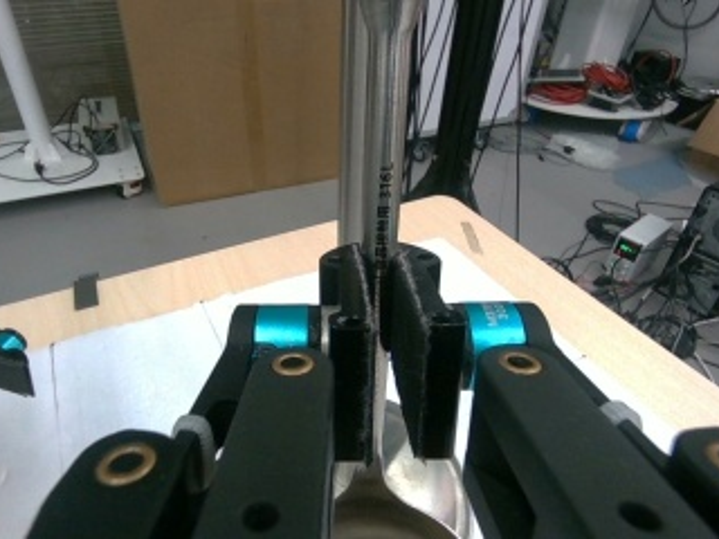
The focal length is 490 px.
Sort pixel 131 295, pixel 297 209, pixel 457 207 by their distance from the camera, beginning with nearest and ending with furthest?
pixel 131 295 → pixel 457 207 → pixel 297 209

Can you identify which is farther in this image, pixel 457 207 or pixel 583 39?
pixel 583 39

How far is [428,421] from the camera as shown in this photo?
8.5 cm

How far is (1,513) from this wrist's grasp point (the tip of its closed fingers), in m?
0.295

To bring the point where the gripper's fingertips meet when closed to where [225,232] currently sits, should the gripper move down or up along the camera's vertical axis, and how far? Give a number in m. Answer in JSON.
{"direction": "up", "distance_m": 0.134}

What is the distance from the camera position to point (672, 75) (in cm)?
261.5

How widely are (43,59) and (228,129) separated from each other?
0.881 meters

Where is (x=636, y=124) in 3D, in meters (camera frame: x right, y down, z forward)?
(1.336, -0.702, 2.448)

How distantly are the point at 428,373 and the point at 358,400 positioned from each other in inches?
0.49

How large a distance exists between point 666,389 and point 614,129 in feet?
8.396

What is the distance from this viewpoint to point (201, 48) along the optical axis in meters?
1.543

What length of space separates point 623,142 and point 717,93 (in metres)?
0.517

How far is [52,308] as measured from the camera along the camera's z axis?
1.409 feet

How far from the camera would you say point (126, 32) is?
56.15 inches

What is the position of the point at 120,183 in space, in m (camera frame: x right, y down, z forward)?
(-0.867, -0.313, 1.706)

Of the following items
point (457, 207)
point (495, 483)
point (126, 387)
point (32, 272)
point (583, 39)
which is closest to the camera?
point (495, 483)

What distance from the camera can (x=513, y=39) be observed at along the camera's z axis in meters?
2.038

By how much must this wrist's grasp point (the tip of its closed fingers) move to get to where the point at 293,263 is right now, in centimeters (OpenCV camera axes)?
(-7.0, -1.2, 38.7)

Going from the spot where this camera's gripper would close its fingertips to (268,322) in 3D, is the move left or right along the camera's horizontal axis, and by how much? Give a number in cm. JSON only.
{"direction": "left", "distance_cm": 1.7}

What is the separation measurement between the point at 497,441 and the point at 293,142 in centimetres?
191.3

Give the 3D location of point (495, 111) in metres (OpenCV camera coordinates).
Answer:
(0.588, -0.691, 2.171)

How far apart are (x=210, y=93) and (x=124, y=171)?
44.7cm

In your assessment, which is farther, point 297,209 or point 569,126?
point 569,126

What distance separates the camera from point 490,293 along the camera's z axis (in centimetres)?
46.1

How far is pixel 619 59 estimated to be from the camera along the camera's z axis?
2740 millimetres

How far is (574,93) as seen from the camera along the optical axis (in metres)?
2.512

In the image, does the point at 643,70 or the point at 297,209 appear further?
the point at 643,70
